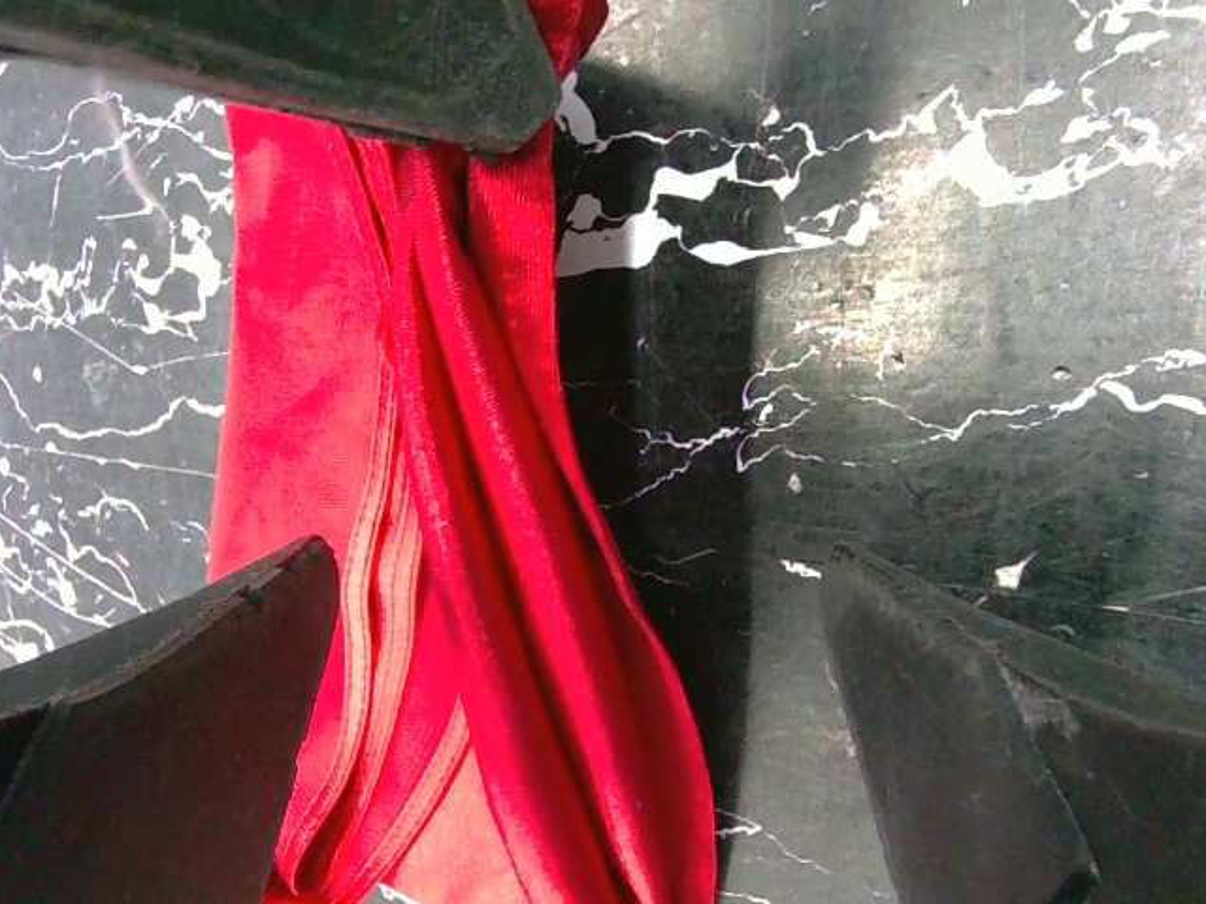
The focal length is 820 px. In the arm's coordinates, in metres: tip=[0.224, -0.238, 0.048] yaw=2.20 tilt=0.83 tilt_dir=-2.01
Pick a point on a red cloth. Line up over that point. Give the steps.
Red cloth: pixel (502, 782)
Spot straight below the gripper: (577, 556)
Gap right in the image ≈ -0.007 m
Gap up in the image ≈ -0.040 m
Image right, in the arm's axes = (cos(yaw), sin(yaw)) = (cos(2.20), sin(2.20)) = (-0.589, 0.808)
Image up, in the arm's axes = (-sin(yaw), cos(yaw)) = (-0.808, -0.589)
Move = gap right × image right + gap up × image up = -0.007 × (-0.589, 0.808) + (-0.040) × (-0.808, -0.589) = (0.036, 0.018) m
Target = tip + move = (0.224, -0.238) + (0.036, 0.018) = (0.260, -0.220) m
Distance to move = √(0.036² + 0.018²) = 0.040 m
Lined up already (within 0.02 m)? 0.040 ≥ 0.02, so no
